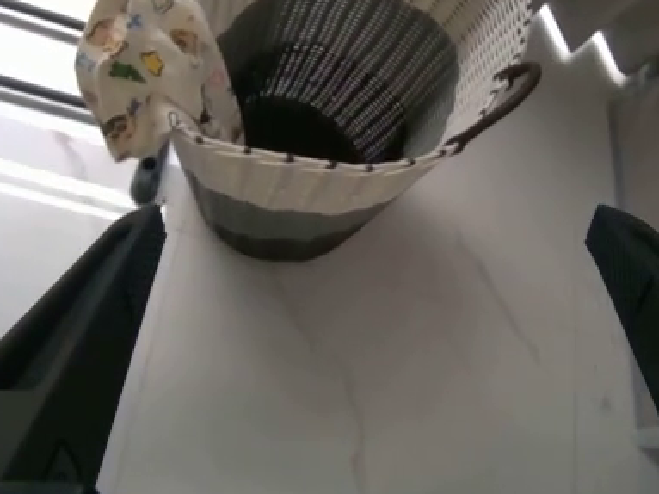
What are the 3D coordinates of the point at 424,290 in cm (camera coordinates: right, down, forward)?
(18.0, 8.1, 105.2)

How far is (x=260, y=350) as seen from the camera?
91.1cm

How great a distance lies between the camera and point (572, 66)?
4.486 feet

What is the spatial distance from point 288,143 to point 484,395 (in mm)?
588

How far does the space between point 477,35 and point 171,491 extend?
2.632 feet

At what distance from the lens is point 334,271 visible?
99.5 cm

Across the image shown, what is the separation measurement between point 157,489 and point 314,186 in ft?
1.740

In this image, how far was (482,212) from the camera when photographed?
1151 mm

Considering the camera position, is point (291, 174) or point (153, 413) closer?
point (291, 174)

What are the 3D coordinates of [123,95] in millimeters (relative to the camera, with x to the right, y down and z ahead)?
(-189, -139, 505)

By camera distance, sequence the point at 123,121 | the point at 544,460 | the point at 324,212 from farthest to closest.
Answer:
the point at 544,460 → the point at 324,212 → the point at 123,121

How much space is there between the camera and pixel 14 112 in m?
0.859

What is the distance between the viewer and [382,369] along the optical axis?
98.0 cm

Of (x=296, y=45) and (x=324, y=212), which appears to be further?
(x=296, y=45)

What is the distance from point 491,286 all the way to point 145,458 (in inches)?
27.60

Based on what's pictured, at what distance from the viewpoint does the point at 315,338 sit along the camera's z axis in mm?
950

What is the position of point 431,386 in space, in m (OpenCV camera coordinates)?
(0.184, 0.252, 1.005)

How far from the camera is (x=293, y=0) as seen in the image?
0.784m

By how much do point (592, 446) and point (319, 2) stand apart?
0.972m

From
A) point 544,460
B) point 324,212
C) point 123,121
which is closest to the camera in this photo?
point 123,121

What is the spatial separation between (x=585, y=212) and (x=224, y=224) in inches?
33.51

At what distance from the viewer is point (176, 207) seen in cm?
91.5

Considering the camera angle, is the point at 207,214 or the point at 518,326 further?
the point at 518,326
